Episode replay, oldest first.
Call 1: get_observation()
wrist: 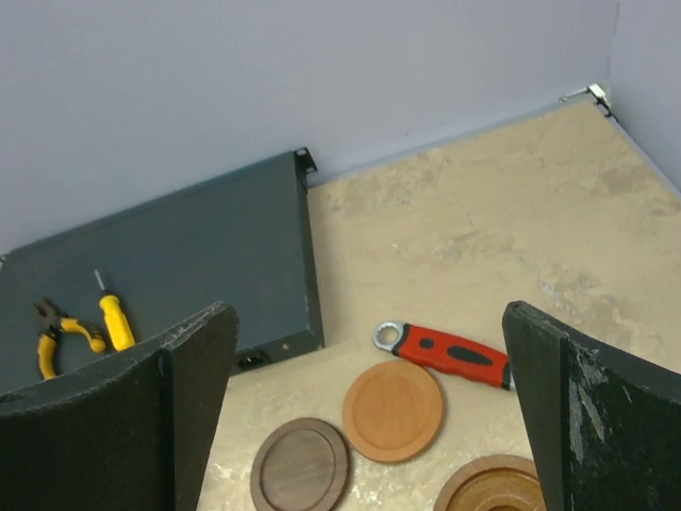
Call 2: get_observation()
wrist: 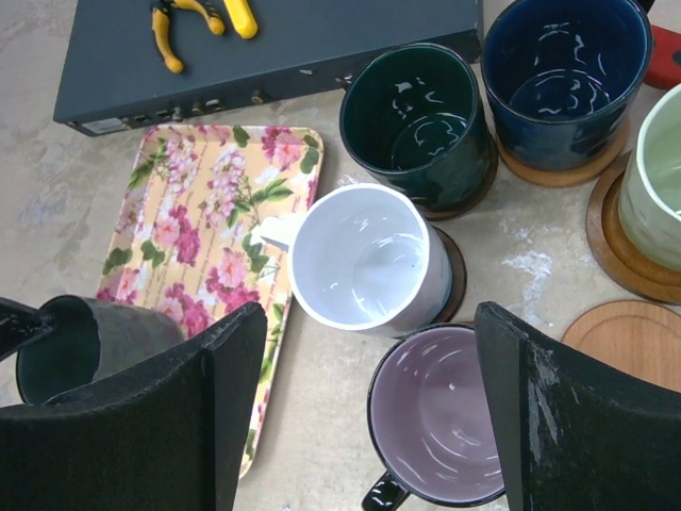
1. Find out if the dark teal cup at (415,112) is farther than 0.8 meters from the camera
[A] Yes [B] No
B
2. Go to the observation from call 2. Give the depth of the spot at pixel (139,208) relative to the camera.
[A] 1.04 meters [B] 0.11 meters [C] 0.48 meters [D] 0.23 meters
C
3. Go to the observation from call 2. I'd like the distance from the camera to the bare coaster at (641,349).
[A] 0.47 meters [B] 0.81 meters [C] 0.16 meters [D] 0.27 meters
D
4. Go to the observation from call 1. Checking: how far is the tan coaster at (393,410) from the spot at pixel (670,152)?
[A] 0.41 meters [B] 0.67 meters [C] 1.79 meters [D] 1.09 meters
A
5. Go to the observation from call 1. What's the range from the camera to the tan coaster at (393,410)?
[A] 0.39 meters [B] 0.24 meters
A
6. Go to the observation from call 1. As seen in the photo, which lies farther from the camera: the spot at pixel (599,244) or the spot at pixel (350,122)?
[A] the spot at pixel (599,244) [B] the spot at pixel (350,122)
B
